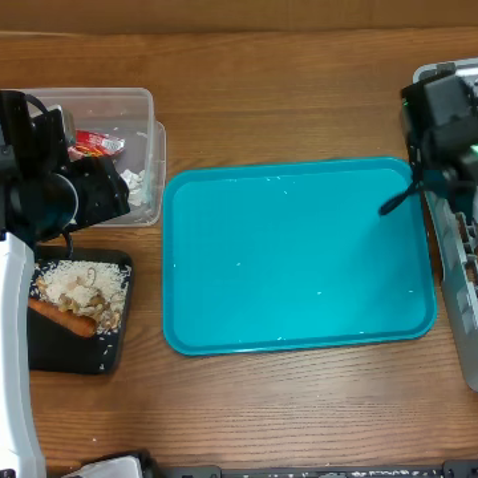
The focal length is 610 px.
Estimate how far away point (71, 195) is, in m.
0.600
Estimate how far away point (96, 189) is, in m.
0.628
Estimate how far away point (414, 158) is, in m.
0.765
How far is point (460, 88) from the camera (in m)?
0.598
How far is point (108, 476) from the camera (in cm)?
59.8
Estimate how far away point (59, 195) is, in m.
0.578
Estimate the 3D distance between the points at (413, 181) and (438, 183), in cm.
20.3
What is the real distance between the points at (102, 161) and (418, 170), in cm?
38.4
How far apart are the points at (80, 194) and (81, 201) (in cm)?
0.7
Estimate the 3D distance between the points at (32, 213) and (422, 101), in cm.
38.4
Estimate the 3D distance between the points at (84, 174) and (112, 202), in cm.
4.0
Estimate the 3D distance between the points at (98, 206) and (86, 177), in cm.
3.2
